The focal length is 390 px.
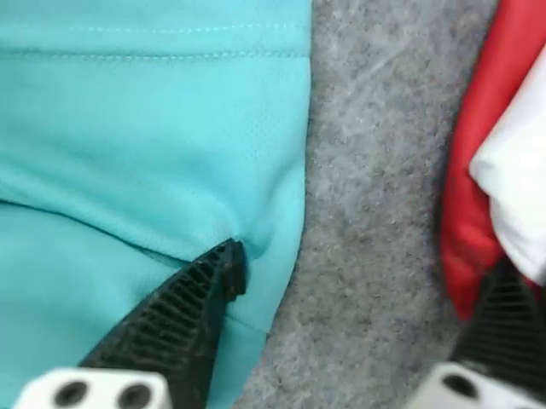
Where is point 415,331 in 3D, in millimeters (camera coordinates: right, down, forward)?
(55, 49, 145)

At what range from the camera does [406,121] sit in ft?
0.420

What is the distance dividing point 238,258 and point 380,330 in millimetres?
65

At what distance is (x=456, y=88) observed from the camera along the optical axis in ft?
0.420

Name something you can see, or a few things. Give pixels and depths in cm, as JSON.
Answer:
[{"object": "red shirt", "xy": [466, 183], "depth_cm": 11.1}]

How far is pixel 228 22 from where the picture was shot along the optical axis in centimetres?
10.8

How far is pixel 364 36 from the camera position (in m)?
0.121

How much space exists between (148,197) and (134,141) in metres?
0.017

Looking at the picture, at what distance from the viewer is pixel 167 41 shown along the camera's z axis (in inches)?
4.23

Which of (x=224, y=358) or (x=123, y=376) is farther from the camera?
(x=224, y=358)

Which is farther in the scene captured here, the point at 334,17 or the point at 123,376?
the point at 334,17

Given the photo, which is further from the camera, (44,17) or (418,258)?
(418,258)

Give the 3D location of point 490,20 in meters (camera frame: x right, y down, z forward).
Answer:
(0.072, -0.057, 0.125)

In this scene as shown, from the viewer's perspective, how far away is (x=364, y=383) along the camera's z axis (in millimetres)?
147

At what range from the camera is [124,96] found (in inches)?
4.25

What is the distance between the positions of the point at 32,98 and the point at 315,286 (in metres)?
0.104

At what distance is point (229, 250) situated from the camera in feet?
0.374

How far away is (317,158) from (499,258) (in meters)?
0.060
